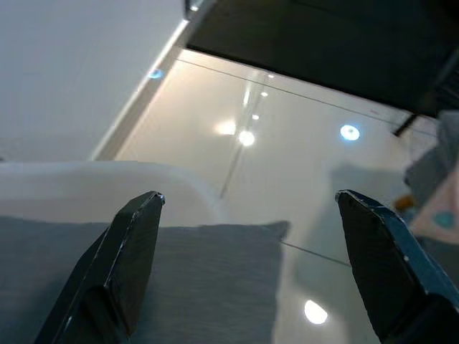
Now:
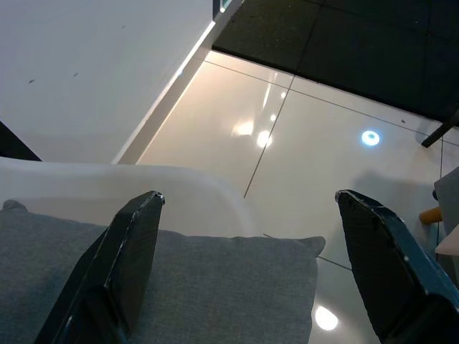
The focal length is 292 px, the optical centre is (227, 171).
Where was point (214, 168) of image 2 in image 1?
[193, 165]
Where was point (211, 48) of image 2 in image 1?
[186, 47]
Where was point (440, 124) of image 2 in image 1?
[410, 114]
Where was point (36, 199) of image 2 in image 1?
[3, 202]
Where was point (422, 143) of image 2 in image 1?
[394, 133]
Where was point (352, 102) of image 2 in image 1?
[326, 95]
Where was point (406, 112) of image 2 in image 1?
[378, 104]
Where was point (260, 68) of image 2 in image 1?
[236, 65]
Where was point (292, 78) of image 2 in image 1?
[271, 75]
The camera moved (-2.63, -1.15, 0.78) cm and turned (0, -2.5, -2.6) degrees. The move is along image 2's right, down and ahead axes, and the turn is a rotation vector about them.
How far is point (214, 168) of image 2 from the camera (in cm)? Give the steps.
Same point in image 1: (193, 165)
Lens distortion: small
With the camera's turn undone = (193, 165) rotated by (0, 2.5, 2.6) degrees = (206, 164)
Parallax in x = 206 - 214 = -8 px, too small to triangulate
Estimated depth ~ 92.2 cm
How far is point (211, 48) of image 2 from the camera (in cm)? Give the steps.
Same point in image 1: (186, 47)
Lens distortion: small
With the camera's turn undone = (186, 47) rotated by (0, 2.5, 2.6) degrees = (205, 46)
Parallax in x = 205 - 211 = -6 px, too small to triangulate
Estimated depth ~ 112.5 cm
